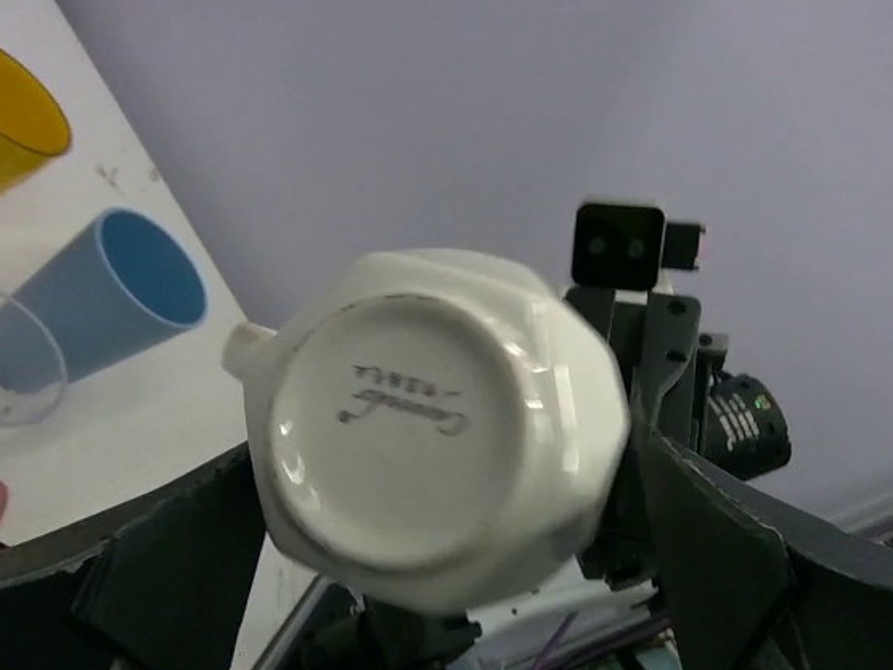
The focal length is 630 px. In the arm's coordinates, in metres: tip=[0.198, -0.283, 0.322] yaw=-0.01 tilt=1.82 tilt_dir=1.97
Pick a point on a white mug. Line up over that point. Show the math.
White mug: pixel (437, 408)
Going straight down, the gripper lands at: (454, 481)
Offset right in the image ~ -0.024 m
Offset up in the image ~ -0.018 m, ignoring height (the point only appears above the landing spot because of the viewpoint)
Image right, in the arm's axes = (cos(yaw), sin(yaw)) = (cos(-0.01), sin(-0.01)) = (1.000, -0.010)
Image up, in the arm's axes = (-sin(yaw), cos(yaw)) = (0.010, 1.000)
Move = offset right * image right + offset up * image up = -0.024 * (1.000, -0.010) + (-0.018) * (0.010, 1.000) = (-0.024, -0.018) m
New position = tip + move = (0.198, -0.283) + (-0.024, -0.018) = (0.174, -0.301) m
Length of the move = sqrt((-0.024)**2 + (-0.018)**2) = 0.030 m
Already lined up (within 0.02 m)? 0.030 >= 0.02, so no
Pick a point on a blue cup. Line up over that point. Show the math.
Blue cup: pixel (105, 283)
Going straight down, the gripper lands at: (454, 481)
Offset right in the image ~ -0.107 m
Offset up in the image ~ 0.230 m
Image right, in the arm's axes = (cos(yaw), sin(yaw)) = (cos(-0.01), sin(-0.01)) = (1.000, -0.010)
Image up, in the arm's axes = (-sin(yaw), cos(yaw)) = (0.010, 1.000)
Move = offset right * image right + offset up * image up = -0.107 * (1.000, -0.010) + 0.230 * (0.010, 1.000) = (-0.105, 0.231) m
New position = tip + move = (0.198, -0.283) + (-0.105, 0.231) = (0.093, -0.052) m
Length of the move = sqrt((-0.105)**2 + 0.231**2) = 0.254 m
Already lined up (within 0.02 m)? 0.254 >= 0.02, so no
